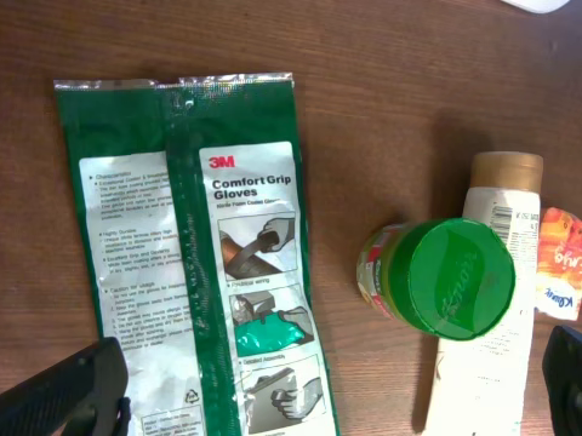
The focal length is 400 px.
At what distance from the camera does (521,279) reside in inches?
10.05

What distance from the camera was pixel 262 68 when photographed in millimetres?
280

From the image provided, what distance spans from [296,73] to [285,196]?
0.09 metres

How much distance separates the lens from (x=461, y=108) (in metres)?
0.30

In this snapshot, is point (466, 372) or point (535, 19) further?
point (535, 19)

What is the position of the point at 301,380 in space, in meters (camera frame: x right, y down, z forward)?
(0.007, 0.103, 0.249)

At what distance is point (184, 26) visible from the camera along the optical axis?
0.27 meters

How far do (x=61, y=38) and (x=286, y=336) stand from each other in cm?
23.6

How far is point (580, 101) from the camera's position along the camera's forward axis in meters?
0.32

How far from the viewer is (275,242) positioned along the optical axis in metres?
0.25

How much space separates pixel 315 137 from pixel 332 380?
0.17 m

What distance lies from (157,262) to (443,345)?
202mm

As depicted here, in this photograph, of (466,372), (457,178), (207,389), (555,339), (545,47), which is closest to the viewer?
(555,339)

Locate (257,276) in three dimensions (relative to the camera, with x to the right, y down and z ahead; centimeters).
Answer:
(-2.0, 3.7, 24.9)

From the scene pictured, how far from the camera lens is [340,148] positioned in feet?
0.93

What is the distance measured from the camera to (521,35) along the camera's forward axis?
1.047 feet

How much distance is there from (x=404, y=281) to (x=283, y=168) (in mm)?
112

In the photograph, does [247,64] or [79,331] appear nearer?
[79,331]

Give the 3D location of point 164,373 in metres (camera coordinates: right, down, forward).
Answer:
(-0.076, 0.094, 0.243)

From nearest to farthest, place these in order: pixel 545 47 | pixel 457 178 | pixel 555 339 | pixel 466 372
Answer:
pixel 555 339 → pixel 466 372 → pixel 457 178 → pixel 545 47

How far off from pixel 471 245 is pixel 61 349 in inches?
9.67

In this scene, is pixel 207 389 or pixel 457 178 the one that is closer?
pixel 207 389

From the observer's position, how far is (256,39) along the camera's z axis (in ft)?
0.92
